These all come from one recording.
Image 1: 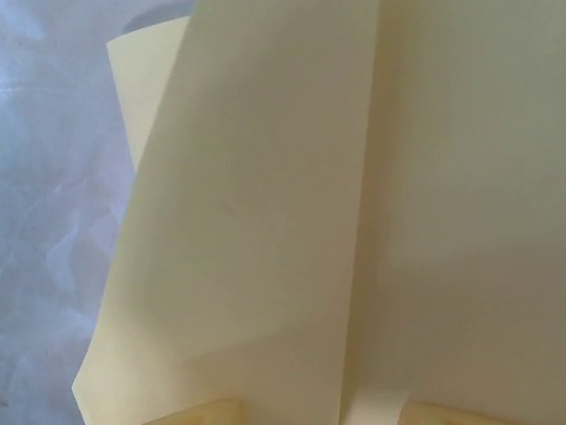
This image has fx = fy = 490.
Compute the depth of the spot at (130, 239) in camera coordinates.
~115 mm
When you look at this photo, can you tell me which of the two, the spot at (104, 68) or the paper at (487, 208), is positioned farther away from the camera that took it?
the spot at (104, 68)
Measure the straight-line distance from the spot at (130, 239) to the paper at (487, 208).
~79 mm
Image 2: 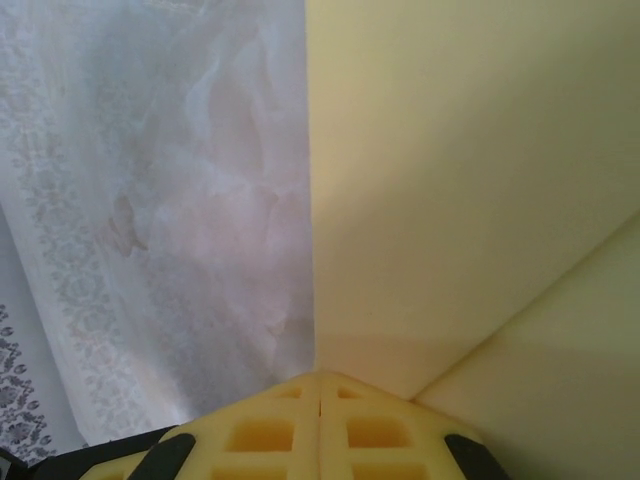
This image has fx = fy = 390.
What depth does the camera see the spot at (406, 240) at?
~66 mm
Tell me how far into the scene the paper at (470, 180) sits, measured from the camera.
~55 mm
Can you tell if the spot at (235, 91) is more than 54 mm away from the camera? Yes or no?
yes
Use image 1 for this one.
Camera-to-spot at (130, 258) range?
~115 mm
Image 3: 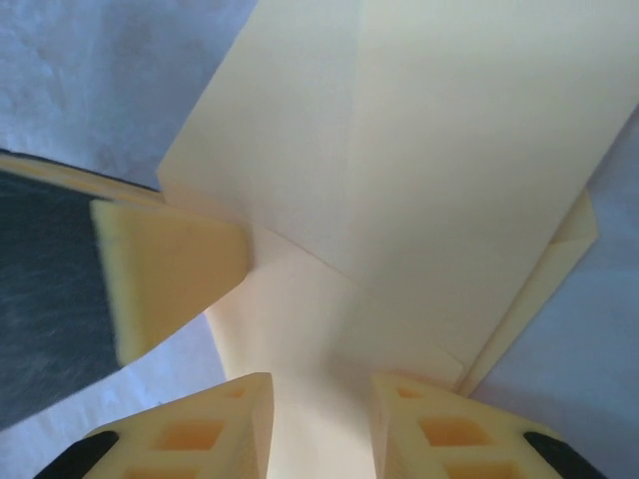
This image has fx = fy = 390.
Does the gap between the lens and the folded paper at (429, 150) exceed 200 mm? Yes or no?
no
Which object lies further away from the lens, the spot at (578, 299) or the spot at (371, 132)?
the spot at (371, 132)
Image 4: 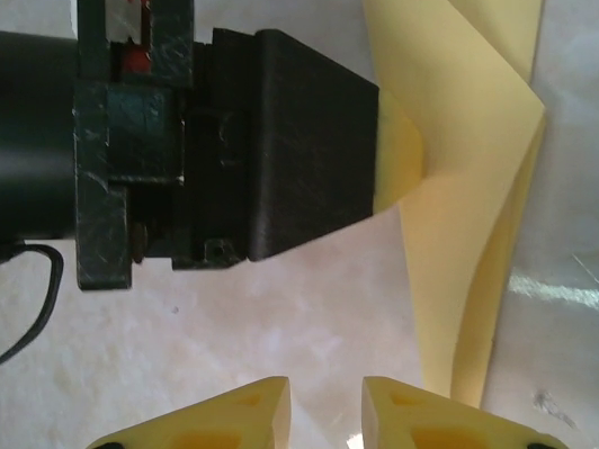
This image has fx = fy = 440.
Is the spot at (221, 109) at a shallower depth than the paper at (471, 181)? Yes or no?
yes
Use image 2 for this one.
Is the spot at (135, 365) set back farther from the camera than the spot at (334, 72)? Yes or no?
yes
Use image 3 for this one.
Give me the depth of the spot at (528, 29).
~77 mm
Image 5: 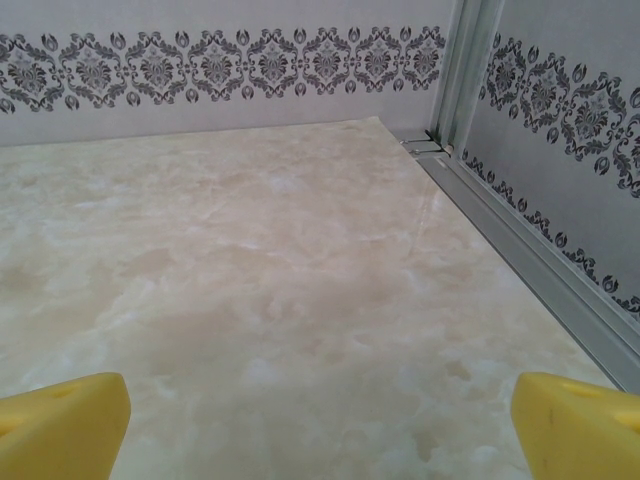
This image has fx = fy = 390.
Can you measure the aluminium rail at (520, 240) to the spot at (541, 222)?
~43 mm
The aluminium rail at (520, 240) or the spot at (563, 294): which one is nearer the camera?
the spot at (563, 294)
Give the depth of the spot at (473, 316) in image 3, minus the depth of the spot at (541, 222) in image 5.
-324 mm
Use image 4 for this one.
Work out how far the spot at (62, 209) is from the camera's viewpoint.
~98 mm
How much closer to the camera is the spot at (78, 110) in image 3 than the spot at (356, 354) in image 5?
36 mm
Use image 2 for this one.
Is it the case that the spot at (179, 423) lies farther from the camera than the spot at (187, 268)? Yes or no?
yes
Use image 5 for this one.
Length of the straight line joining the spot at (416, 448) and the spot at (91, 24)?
~462 mm
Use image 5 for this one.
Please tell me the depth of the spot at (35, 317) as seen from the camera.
~237 mm
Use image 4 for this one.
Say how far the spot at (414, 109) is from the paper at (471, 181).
~35 mm
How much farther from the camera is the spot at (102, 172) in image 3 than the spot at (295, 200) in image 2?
94 mm
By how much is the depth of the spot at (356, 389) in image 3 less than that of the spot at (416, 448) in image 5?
86 mm
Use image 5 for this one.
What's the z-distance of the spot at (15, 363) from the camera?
~211 mm
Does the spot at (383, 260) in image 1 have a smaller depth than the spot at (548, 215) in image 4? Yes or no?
yes
